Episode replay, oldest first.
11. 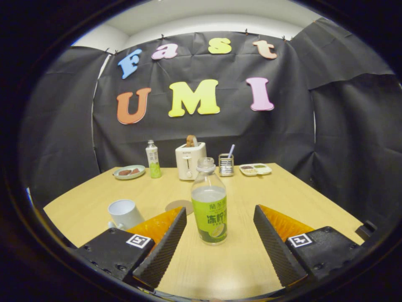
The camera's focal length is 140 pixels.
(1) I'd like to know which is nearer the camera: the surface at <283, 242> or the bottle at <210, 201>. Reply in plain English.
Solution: Between the surface at <283, 242> and the bottle at <210, 201>, the one closer to the camera is the surface at <283, 242>.
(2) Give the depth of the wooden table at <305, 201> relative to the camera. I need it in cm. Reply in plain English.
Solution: Seen from the camera, the wooden table at <305, 201> lies at a depth of 29.1cm.
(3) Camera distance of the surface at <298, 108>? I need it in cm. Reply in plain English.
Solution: The scene depth at the surface at <298, 108> is 72.9cm.
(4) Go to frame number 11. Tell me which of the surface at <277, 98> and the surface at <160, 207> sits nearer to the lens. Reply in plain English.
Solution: Between the surface at <160, 207> and the surface at <277, 98>, the nearer to the camera turns out to be the surface at <160, 207>.
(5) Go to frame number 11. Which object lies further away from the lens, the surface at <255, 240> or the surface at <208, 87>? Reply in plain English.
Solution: Of the surface at <255, 240> and the surface at <208, 87>, the more remote from the camera is the surface at <208, 87>.
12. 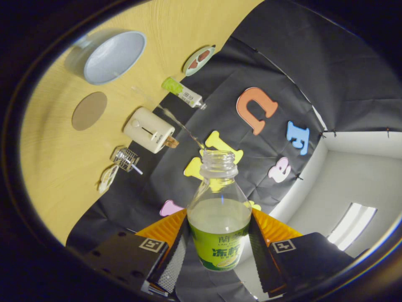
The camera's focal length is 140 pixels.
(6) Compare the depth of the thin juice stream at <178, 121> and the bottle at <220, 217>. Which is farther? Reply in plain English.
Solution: Given the thin juice stream at <178, 121> and the bottle at <220, 217>, the farther one from the lens is the thin juice stream.
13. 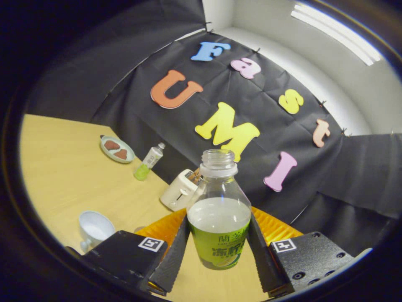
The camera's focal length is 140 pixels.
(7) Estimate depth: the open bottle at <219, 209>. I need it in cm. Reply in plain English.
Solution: The open bottle at <219, 209> appears at a camera distance of 9.8cm.
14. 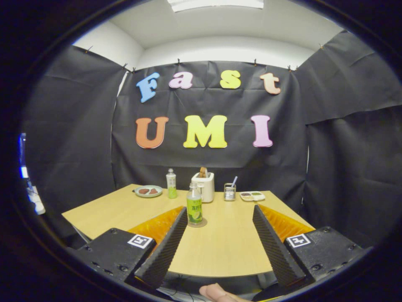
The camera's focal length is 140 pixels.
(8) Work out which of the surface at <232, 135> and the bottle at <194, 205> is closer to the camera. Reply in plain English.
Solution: Between the surface at <232, 135> and the bottle at <194, 205>, the one more in the foreground is the bottle at <194, 205>.
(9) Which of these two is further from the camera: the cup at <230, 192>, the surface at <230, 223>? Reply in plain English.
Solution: Of the cup at <230, 192> and the surface at <230, 223>, the one sitting further away is the cup at <230, 192>.
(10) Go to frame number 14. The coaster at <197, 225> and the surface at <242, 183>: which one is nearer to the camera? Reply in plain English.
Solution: Between the coaster at <197, 225> and the surface at <242, 183>, the one more in the foreground is the coaster at <197, 225>.
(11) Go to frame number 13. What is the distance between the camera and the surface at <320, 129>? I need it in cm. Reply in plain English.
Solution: From the lens, the surface at <320, 129> is about 74.8cm away.
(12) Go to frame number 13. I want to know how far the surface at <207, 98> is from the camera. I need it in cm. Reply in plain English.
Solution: As far as I can tell, the surface at <207, 98> is 79.1cm from the camera.
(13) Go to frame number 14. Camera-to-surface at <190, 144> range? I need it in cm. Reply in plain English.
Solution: The distance between the lens and the surface at <190, 144> is 104.5cm.
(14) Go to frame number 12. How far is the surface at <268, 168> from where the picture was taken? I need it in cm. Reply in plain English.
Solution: As far as I can tell, the surface at <268, 168> is 94.9cm from the camera.
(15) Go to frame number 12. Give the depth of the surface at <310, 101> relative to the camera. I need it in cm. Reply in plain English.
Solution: The scene depth at the surface at <310, 101> is 80.1cm.
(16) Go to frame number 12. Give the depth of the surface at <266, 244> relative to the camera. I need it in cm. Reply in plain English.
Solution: Seen from the camera, the surface at <266, 244> lies at a depth of 6.0cm.
